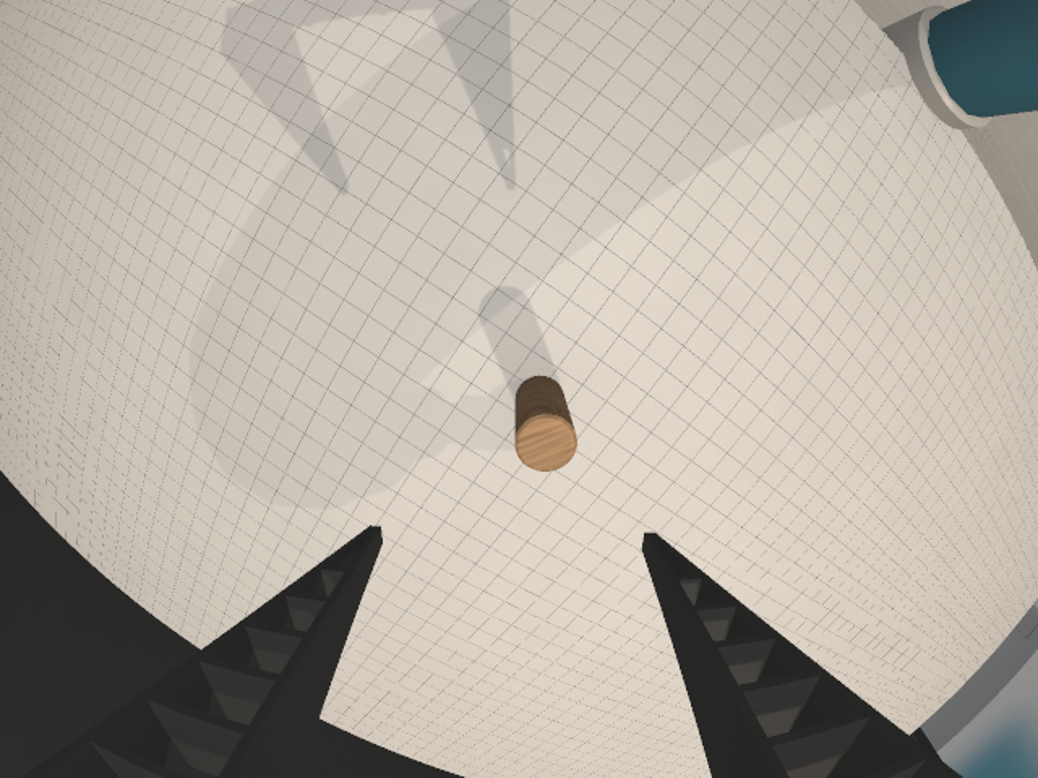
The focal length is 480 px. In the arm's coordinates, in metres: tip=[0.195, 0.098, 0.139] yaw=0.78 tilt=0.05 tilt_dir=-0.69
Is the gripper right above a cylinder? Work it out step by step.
Cylinder: pixel (544, 425)
Where the gripper would land: (514, 394)
Gap right in the image ≈ 0.012 m
Gap up in the image ≈ 0.006 m (measured in the arm's xy plane; from this camera angle, the point appears below the landing spot)
Image right, in the arm's axes = (cos(yaw), sin(yaw)) = (cos(0.78), sin(0.78)) = (0.711, 0.703)
Image up, in the arm's axes = (-sin(yaw), cos(yaw)) = (-0.703, 0.711)
Move = gap right × image right + gap up × image up = 0.012 × (0.711, 0.703) + 0.006 × (-0.703, 0.711) = (0.004, 0.013) m
New position = tip + move = (0.195, 0.098) + (0.004, 0.013) = (0.199, 0.111) m
Length of the move = √(0.004² + 0.013²) = 0.014 m
Lined up (within 0.02 m)? 0.014 < 0.02, so yes
